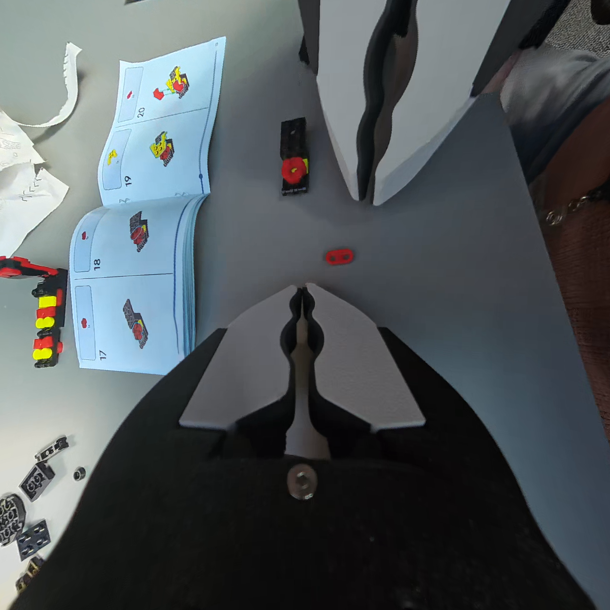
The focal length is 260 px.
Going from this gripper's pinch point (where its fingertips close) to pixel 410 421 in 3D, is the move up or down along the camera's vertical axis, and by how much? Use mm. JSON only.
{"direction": "down", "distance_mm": 39}

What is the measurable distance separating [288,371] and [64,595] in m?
0.055

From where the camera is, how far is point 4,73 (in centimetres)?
28.3

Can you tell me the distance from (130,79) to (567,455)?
39.6 centimetres

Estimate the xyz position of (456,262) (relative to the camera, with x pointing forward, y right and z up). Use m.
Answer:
(0.137, 0.081, 0.022)

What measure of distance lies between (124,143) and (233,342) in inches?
8.92

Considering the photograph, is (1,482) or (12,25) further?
(12,25)

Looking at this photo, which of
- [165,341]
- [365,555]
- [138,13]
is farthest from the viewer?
[138,13]

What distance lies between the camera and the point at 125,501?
49mm

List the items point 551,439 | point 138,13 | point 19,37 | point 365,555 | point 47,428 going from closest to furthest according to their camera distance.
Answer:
point 365,555 → point 551,439 → point 47,428 → point 138,13 → point 19,37

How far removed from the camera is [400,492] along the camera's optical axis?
0.157ft

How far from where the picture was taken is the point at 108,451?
0.058 metres

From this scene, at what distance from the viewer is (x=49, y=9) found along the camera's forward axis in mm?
277

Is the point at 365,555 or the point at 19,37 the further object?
the point at 19,37

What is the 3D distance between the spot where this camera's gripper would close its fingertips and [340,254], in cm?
3.0

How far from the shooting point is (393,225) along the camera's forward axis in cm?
14.8

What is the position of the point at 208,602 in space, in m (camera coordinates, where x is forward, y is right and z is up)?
(0.037, -0.014, -0.043)

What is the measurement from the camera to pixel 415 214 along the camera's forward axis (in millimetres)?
146

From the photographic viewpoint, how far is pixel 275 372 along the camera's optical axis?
77mm

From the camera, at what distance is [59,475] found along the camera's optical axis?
0.608ft

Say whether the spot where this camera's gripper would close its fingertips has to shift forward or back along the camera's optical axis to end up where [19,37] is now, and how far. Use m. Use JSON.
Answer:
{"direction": "forward", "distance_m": 0.142}

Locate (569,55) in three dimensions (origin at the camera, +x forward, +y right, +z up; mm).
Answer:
(240, 248, 234)

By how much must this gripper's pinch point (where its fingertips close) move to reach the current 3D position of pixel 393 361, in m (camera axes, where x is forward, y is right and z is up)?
(-0.062, 0.029, -0.027)

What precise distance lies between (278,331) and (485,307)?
0.109 m

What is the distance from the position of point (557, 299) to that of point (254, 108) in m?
0.221

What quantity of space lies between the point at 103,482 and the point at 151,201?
198 mm

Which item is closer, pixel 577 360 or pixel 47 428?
pixel 577 360
